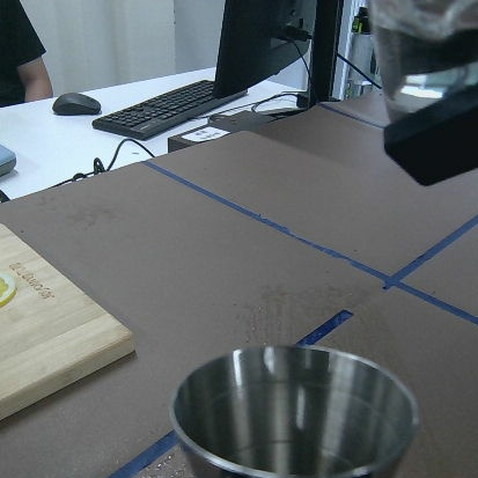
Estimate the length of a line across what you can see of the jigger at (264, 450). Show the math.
Real size ≈ 4.2 cm
Endpoints: (183, 450), (409, 450)
Apparent size = 409 − 183 = 226 px
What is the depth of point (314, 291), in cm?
50.0
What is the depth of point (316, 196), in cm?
67.2
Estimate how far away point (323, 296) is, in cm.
49.1
